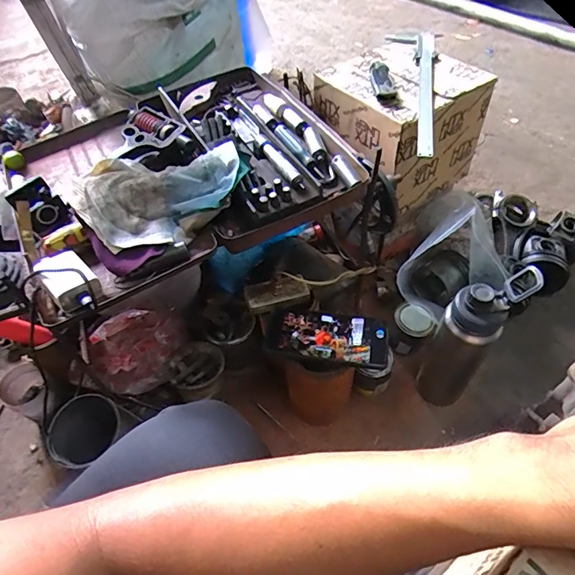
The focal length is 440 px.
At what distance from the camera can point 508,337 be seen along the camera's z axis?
33.12 inches

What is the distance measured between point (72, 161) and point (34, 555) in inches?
22.76

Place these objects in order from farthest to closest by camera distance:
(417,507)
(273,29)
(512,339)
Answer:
(273,29) → (512,339) → (417,507)

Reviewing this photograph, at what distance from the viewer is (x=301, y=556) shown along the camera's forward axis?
0.710 feet

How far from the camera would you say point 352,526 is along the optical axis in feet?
0.70

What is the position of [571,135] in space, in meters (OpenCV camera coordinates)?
(0.770, -0.413, 1.183)

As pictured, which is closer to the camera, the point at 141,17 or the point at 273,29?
the point at 141,17

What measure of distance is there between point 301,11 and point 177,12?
1169mm

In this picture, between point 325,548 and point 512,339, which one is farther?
point 512,339

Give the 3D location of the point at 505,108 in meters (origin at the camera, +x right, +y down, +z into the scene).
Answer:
(0.626, -0.514, 1.251)

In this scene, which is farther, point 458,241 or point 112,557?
point 458,241

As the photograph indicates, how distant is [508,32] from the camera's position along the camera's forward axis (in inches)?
60.44

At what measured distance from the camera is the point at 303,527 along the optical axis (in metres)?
0.22

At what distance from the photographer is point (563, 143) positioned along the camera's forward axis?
1.16 m

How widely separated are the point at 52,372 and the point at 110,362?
0.09 metres

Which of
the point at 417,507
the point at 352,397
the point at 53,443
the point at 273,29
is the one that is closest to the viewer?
the point at 417,507

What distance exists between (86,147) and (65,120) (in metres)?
0.16

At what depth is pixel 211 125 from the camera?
23.74 inches

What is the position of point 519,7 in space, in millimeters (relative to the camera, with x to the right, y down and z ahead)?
(849, -1025, 1595)

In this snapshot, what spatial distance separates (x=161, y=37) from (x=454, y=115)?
1.753 feet

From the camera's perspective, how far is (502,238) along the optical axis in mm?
860

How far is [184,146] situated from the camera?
1.887 feet

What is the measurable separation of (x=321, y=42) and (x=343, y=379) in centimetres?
137.2
